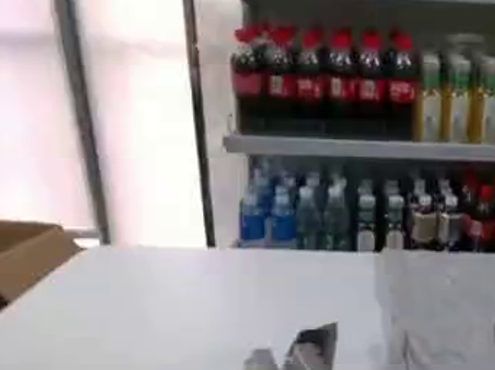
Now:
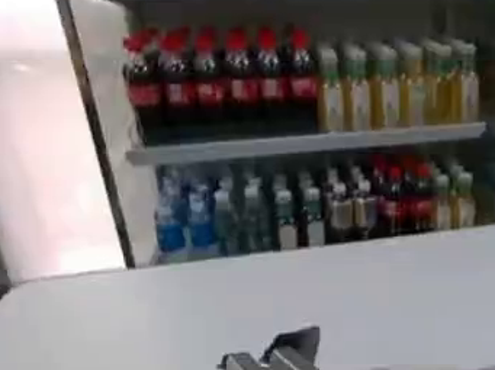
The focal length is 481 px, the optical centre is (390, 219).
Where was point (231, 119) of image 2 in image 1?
[326, 117]
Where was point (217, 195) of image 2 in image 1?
[302, 190]
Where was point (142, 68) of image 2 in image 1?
[249, 59]
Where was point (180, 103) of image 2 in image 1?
[279, 96]
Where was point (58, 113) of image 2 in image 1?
[172, 97]
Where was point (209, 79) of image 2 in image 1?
[310, 74]
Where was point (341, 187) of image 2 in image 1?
[427, 199]
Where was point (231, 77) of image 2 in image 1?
[331, 75]
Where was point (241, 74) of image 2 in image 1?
[341, 73]
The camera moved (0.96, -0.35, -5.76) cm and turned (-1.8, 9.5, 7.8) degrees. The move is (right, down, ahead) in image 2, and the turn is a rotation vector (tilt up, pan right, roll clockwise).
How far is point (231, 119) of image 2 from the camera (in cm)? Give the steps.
In image 1: (326, 117)
Lens distortion: small
With the camera's turn undone = (326, 117) rotated by (1.8, -9.5, -7.8) degrees = (226, 112)
Shift in y = 112 − 119 = -7 px, too small to triangulate
Estimated depth ≈ 115.9 cm
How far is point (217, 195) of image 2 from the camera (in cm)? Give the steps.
In image 1: (302, 190)
Lens distortion: small
With the camera's turn undone = (302, 190) rotated by (1.8, -9.5, -7.8) degrees = (212, 192)
Shift in x = 212 − 217 = -5 px, too small to triangulate
Estimated depth ≈ 119.2 cm
